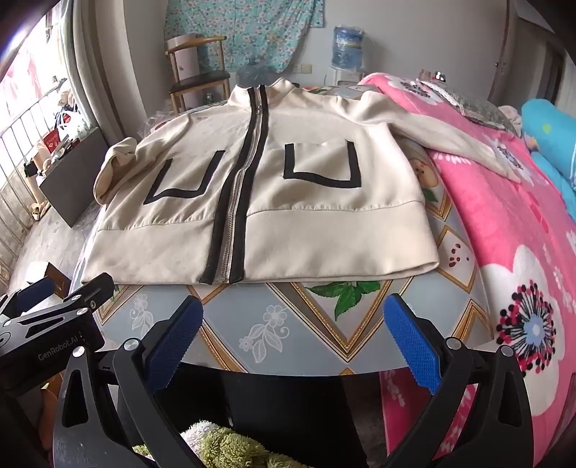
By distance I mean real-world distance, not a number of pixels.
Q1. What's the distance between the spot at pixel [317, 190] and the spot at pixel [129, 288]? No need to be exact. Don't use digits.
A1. twenty-seven centimetres

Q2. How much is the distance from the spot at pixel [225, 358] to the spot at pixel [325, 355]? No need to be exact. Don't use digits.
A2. nine centimetres

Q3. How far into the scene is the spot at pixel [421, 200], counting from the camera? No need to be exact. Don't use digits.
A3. twenty-three centimetres

